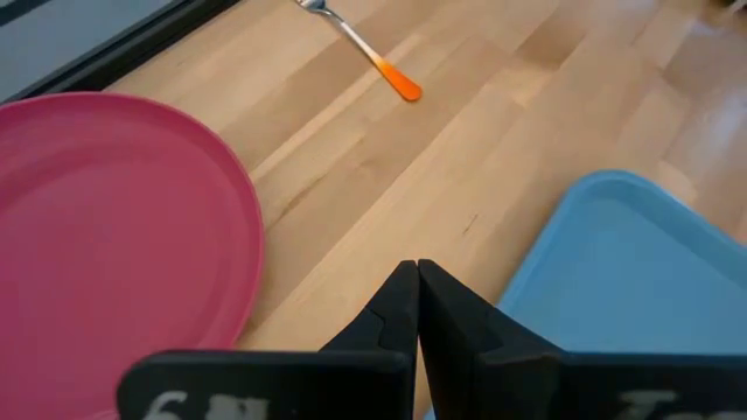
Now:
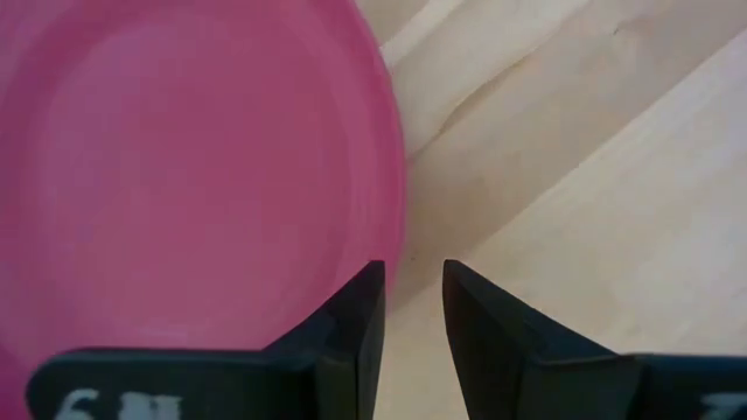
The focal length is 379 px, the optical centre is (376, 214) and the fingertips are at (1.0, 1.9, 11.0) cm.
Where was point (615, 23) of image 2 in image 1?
[359, 163]
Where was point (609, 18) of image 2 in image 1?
[356, 160]
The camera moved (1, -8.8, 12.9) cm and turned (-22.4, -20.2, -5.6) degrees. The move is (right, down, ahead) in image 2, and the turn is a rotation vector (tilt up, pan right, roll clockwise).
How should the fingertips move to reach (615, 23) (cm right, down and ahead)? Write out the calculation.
In image 1: (359, 163)
Lens distortion: small
Corrected for the turn = (359, 163) rotated by (22.4, 20.2, 5.6) degrees = (521, -9)
Disparity in x = 521 − 615 = -94 px
Pixels from centre = 521 − 376 = 145 px
Depth = (focal length × move right − pixels from centre × move ahead) / disparity = (379 × 1 − 145 × 12.9) / (-94) = (379 − 1870.5) / (-94) = -1491.5 / (-94) = 15.9 cm
Right of the camera ≈ 10.2 cm
Down from the camera ≈ -8.1 cm
From the fingertips = (right, down, depth) − fingertips = (10.2, -8.1, 15.9) − (1.0, 1.9, 11.0) = (9.2, -10.0, 4.9) cm
Would closing now pinch that exact spot? no
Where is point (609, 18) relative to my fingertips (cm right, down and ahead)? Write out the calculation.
In image 1: (356, 160)
Lens distortion: small
Corrected for the turn = (356, 160) rotated by (22.4, 20.2, 5.6) degrees = (518, -13)
Disparity in x = 518 − 609 = -91 px
Pixels from centre = 518 − 376 = 142 px
Depth = (focal length × move right − pixels from centre × move ahead) / disparity = (379 × 1 − 142 × 12.9) / (-91) = (379 − 1831.8) / (-91) = -1452.8 / (-91) = 16.0 cm
Right of the camera ≈ 10.0 cm
Down from the camera ≈ -8.5 cm
From the fingertips = (right, down, depth) − fingertips = (10.0, -8.5, 16.0) − (1.0, 1.9, 11.0) = (9.0, -10.4, 5.0) cm
Would closing now pinch that exact spot? no
